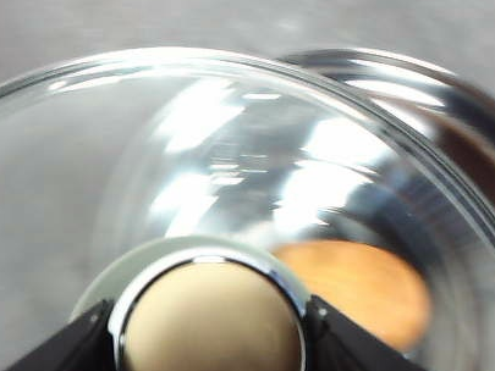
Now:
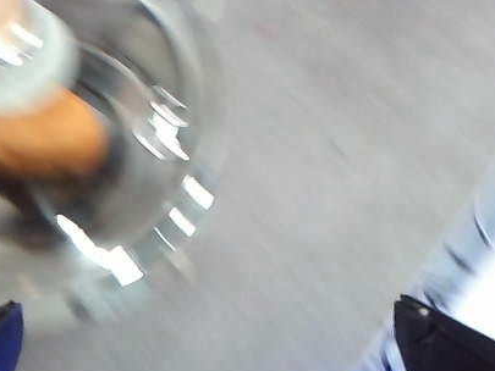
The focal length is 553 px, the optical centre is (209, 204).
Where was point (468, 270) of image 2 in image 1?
out of view
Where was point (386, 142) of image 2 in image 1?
out of view
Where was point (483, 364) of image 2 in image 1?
on the gripper
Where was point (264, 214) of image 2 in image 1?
out of view
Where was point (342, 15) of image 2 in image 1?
out of view
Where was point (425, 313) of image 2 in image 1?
on the gripper
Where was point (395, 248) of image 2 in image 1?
out of view
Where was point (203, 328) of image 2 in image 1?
out of view
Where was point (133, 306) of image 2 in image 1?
out of view
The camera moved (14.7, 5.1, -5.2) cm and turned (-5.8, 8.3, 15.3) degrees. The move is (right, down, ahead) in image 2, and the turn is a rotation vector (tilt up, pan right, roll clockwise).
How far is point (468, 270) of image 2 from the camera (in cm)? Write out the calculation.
Same point in image 1: out of view, so can't triangulate
Depth: about 46.8 cm
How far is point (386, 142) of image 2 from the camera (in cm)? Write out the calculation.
Same point in image 1: out of view, so can't triangulate
Depth: about 50.1 cm
